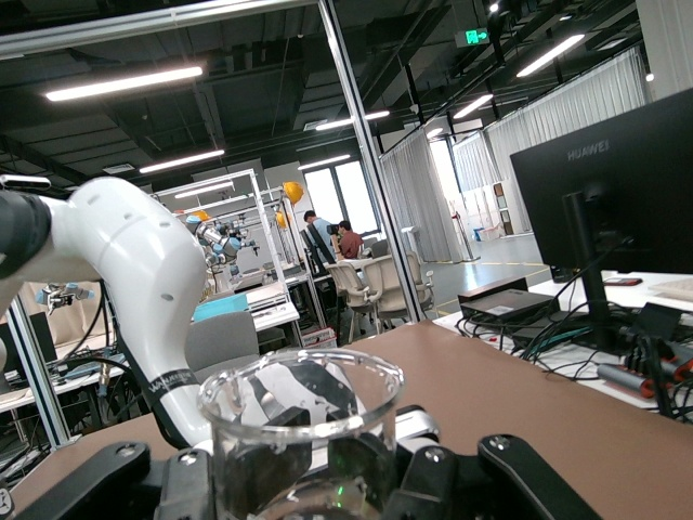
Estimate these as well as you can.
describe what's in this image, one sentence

A wrist-camera view of a lab or office with a clear container between black gripper fingers, a white robot arm on the left, a monitor on the right, and people in the background.

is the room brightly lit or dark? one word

Bright

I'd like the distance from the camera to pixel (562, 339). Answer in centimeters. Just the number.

94.4

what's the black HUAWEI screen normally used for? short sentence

It's used to display output from a computer.

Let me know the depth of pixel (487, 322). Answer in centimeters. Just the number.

114.8

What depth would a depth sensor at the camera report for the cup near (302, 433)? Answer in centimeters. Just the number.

9.7

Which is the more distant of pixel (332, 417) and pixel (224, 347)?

pixel (224, 347)

